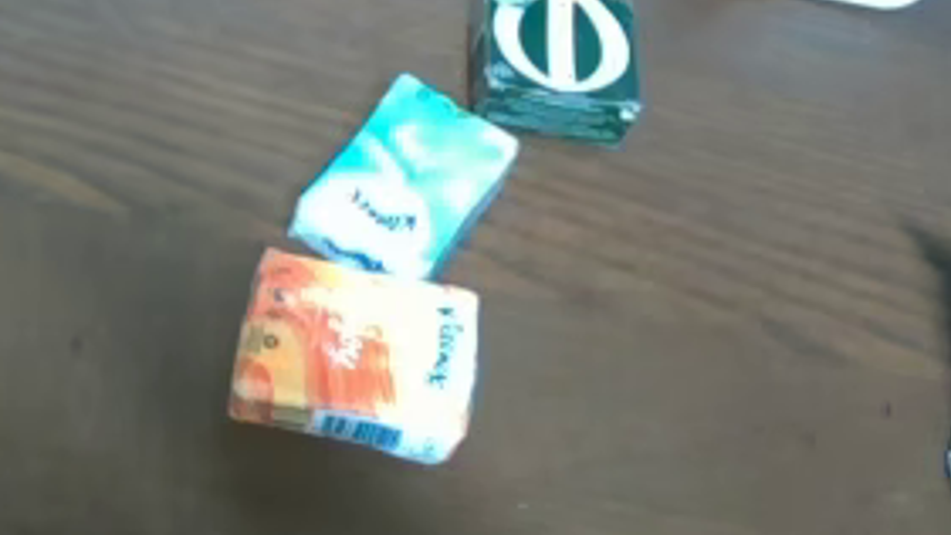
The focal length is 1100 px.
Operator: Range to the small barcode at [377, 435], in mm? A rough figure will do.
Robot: roughly 347 millimetres
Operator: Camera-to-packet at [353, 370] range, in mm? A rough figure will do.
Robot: roughly 343 millimetres
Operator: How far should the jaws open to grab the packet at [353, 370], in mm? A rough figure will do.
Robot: roughly 75 millimetres
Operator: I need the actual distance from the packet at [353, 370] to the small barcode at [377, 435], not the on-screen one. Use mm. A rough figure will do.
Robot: roughly 22 millimetres
